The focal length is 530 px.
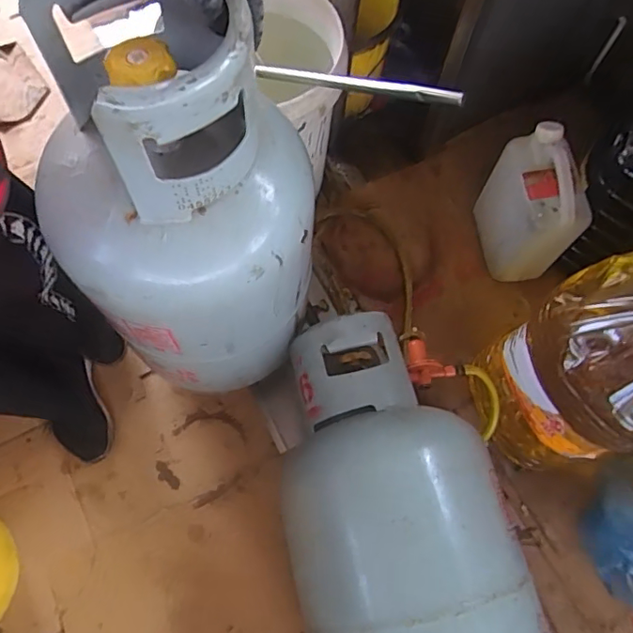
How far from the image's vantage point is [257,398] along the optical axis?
1.013 meters

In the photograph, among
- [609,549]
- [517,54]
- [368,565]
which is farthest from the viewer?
[517,54]

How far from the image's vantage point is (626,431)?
2.103 ft

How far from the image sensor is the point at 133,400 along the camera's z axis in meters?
0.980

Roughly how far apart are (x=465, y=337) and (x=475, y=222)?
9.38 inches

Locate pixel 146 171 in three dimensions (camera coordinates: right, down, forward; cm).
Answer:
(-14.4, -12.3, 44.7)

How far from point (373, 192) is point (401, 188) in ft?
0.208

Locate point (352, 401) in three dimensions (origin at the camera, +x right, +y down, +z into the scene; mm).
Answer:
(53, 125, 773)

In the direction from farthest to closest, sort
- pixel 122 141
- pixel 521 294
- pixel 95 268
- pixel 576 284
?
pixel 521 294 → pixel 576 284 → pixel 95 268 → pixel 122 141

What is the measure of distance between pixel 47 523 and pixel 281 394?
1.510 ft

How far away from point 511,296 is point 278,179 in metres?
0.667

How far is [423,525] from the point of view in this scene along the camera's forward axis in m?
0.619

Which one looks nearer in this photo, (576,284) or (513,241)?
(576,284)

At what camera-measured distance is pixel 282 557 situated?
2.846ft

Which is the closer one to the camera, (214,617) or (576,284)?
(576,284)

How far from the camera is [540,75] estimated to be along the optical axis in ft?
4.253

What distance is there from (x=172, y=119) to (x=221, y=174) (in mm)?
90

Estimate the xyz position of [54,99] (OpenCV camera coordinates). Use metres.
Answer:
(-0.621, -0.516, 1.248)

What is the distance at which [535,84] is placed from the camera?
4.301 feet

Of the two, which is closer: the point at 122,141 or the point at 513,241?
the point at 122,141

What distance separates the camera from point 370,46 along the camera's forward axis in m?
1.052

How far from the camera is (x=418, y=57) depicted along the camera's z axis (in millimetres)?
1277

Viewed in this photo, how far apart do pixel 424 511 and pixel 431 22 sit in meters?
1.182
